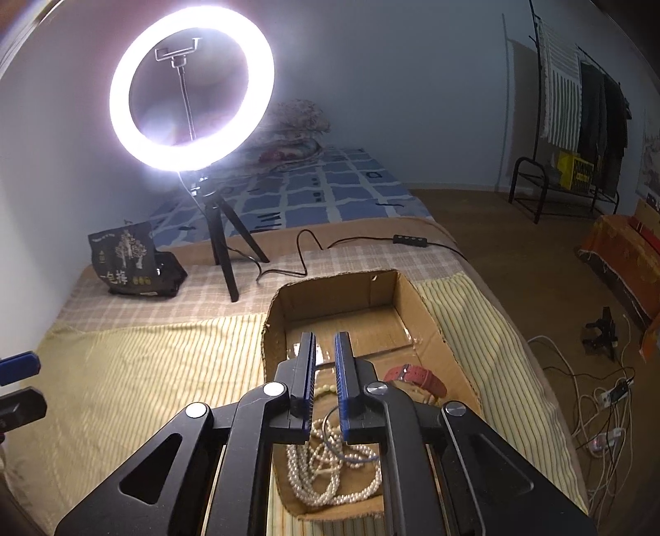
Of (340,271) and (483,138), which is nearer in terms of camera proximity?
(340,271)

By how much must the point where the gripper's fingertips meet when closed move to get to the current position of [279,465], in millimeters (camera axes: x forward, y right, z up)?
(29, -37, -116)

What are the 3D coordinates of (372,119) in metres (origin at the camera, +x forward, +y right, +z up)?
(1.343, 0.293, 0.953)

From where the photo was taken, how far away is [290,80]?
1149 millimetres

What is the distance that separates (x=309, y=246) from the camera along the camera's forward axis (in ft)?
1.653

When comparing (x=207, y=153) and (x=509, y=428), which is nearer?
(x=509, y=428)

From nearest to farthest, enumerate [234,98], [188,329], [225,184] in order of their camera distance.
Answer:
[234,98]
[188,329]
[225,184]

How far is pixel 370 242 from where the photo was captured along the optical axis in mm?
501

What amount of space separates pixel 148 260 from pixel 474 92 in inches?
78.19

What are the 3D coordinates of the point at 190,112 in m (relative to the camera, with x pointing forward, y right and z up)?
(0.267, -0.189, 0.227)

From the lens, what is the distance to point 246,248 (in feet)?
1.714

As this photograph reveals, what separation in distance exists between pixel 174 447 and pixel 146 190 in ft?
3.726

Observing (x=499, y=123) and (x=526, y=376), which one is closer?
(x=526, y=376)

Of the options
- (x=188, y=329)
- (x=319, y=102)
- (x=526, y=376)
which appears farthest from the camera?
(x=319, y=102)

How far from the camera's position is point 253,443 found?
0.178 ft

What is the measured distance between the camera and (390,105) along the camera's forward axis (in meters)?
1.283

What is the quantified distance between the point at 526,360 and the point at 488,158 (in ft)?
6.099

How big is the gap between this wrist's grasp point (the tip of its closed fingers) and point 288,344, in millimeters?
193

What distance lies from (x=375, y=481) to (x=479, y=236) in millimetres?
1273

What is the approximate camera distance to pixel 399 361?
0.278 m

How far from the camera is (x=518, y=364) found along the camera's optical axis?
24.2 centimetres

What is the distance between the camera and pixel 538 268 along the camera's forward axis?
88.6 centimetres

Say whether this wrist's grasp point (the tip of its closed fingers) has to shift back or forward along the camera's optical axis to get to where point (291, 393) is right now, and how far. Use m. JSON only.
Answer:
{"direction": "back", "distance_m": 0.051}

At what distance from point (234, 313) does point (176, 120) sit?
1.010 feet

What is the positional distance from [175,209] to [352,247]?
77.3 centimetres

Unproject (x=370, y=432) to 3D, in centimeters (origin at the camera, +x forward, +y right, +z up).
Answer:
(6.7, 1.4, -4.9)

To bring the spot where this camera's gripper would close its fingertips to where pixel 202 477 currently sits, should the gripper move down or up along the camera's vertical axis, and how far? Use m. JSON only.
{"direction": "down", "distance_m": 0.019}
